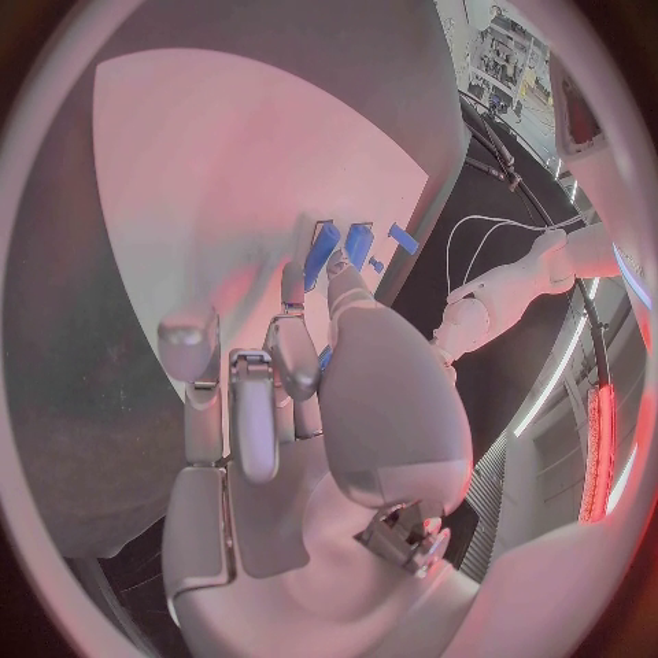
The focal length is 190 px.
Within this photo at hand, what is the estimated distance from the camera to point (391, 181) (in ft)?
0.590

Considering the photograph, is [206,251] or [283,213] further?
[283,213]

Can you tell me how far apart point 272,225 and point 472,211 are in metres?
0.764

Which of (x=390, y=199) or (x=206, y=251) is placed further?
(x=390, y=199)

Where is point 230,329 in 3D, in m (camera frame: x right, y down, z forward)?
(-0.069, 0.001, 0.130)

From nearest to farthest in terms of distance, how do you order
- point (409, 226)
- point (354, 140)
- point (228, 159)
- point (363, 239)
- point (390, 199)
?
point (228, 159) → point (354, 140) → point (363, 239) → point (390, 199) → point (409, 226)

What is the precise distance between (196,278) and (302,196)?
3.02 inches

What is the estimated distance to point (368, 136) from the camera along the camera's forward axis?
115 millimetres

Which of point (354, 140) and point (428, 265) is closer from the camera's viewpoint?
point (354, 140)

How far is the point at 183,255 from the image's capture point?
7.4 cm

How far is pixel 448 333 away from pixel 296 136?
379mm

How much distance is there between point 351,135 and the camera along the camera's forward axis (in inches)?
4.13

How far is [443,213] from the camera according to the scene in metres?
0.569

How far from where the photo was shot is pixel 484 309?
0.286m

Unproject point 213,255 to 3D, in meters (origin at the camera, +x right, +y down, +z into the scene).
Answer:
(-0.059, -0.032, 0.088)

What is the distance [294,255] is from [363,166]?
0.288 feet

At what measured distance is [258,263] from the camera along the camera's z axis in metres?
0.116

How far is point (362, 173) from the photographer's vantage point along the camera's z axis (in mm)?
139

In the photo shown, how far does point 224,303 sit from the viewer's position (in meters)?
0.112

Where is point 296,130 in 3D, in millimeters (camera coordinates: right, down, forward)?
(-14, -86, 79)

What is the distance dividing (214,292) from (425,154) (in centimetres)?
30.6

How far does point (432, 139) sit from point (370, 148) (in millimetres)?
173

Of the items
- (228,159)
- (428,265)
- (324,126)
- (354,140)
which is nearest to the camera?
(228,159)
